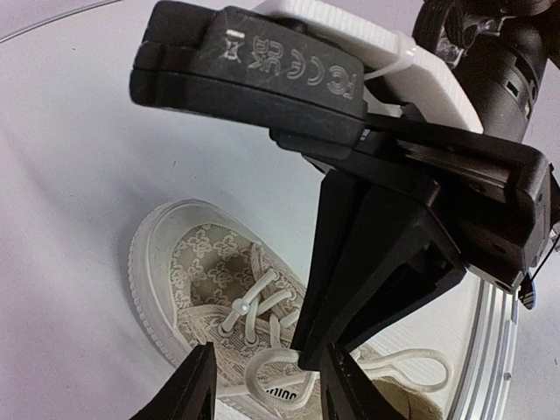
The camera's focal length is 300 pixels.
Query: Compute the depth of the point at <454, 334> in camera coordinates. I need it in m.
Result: 0.275 m.
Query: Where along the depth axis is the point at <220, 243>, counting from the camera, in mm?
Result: 186 mm.
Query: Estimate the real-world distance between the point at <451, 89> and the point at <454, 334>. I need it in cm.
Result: 31.7 cm.
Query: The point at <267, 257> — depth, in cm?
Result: 18.9 cm.
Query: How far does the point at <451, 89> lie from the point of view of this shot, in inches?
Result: 2.6 in.
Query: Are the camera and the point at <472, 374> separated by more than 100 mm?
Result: Yes.
